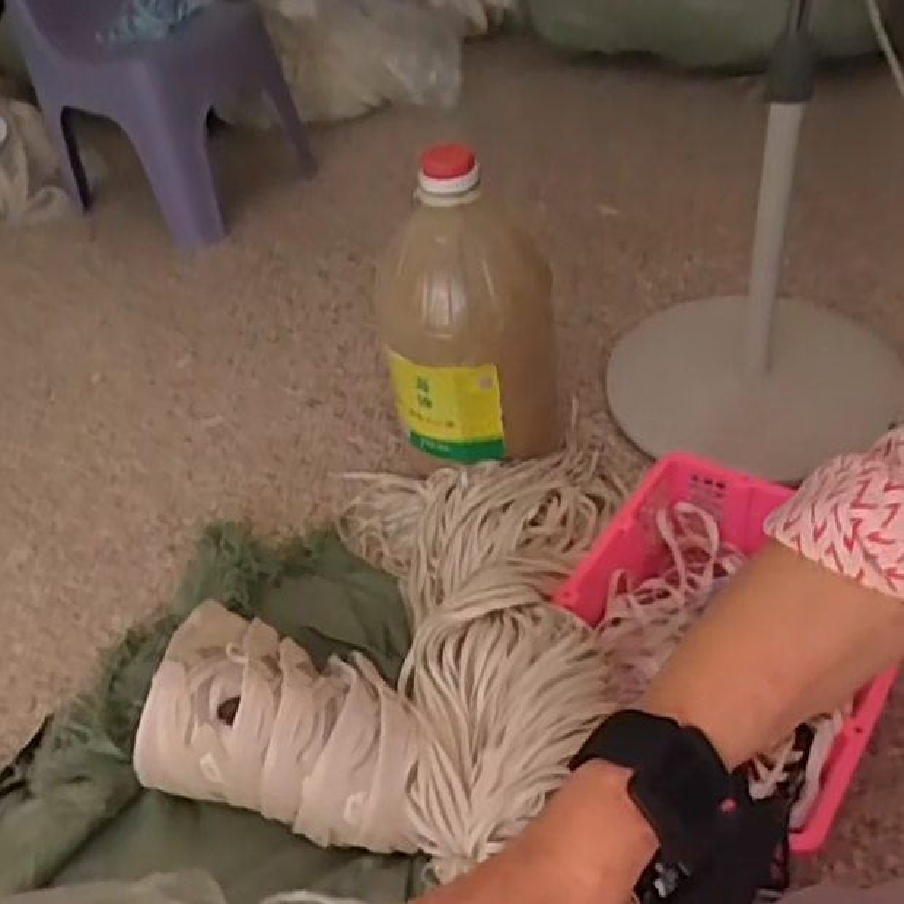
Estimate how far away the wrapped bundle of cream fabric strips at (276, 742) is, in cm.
88.5
